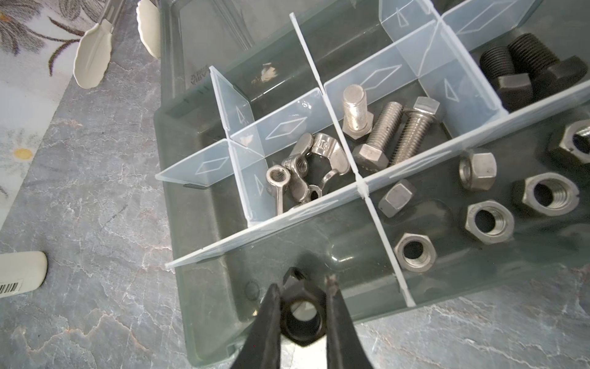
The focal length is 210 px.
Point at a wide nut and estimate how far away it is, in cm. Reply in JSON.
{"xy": [478, 169], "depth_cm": 12.5}
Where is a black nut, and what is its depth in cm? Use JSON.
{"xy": [304, 296], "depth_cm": 8.2}
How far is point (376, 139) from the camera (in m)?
0.153
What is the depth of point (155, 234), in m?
0.234
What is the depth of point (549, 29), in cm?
13.0
